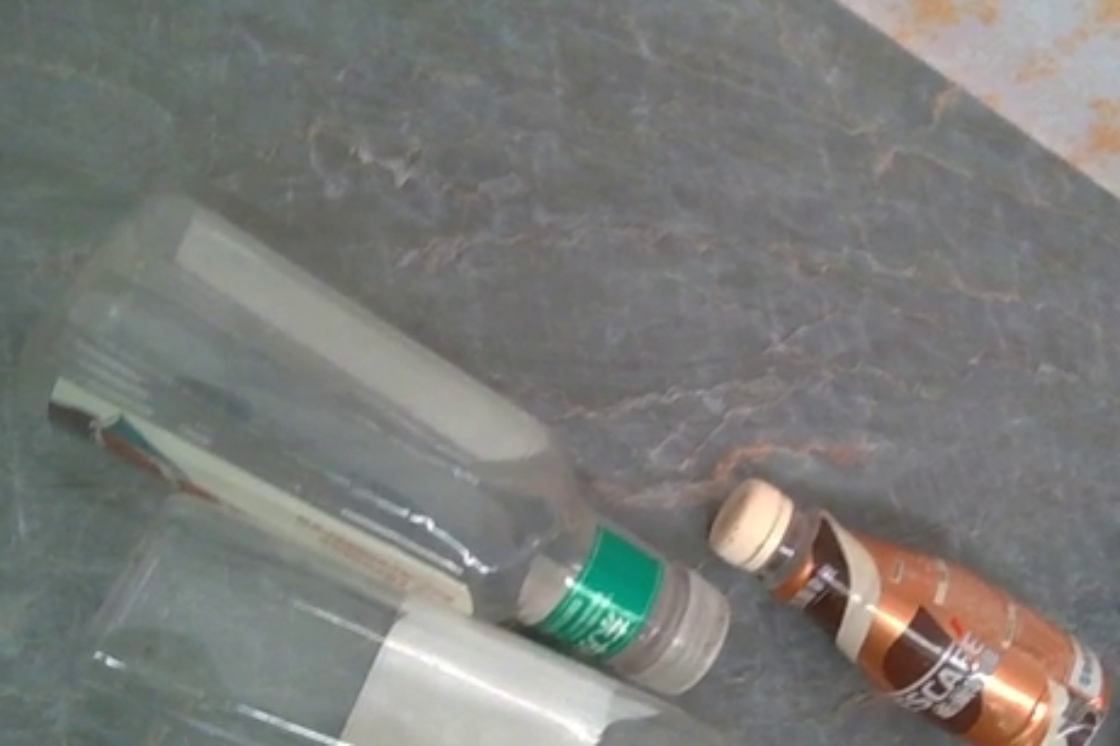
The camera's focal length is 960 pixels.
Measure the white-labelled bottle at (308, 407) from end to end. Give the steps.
Real span ≈ 20.1 cm
Edges: (73, 288), (727, 620)
Span in pixels = √((727 - 73)² + (620 - 288)²) = 733 px
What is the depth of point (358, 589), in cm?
24.7
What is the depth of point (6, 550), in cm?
25.0
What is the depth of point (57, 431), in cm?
26.4
